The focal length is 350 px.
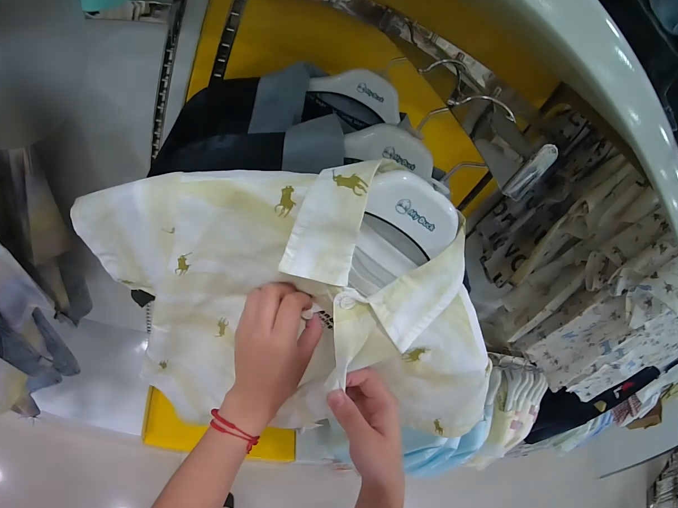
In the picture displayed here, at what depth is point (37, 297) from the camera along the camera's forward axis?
32.6cm

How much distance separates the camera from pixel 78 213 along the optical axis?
0.234m

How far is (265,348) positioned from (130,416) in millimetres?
868

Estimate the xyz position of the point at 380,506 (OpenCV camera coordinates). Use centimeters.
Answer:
(5.1, 23.1, 25.8)

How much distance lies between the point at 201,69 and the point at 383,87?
10.08 inches

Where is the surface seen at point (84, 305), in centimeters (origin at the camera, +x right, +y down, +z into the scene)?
(-60.7, 11.2, 65.5)

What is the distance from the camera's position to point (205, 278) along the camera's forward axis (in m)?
0.296

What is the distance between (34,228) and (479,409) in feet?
2.064

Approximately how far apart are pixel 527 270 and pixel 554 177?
171mm

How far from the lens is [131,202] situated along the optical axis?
0.230 meters

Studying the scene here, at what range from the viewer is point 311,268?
0.831 feet

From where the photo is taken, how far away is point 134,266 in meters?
0.276

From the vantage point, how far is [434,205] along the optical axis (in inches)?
9.24

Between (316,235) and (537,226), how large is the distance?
0.505 m

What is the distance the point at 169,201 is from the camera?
0.752ft

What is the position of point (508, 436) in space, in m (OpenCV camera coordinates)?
(0.475, 0.454, 0.741)

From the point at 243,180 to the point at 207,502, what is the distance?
296 millimetres

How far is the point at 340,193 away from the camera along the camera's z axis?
0.227m
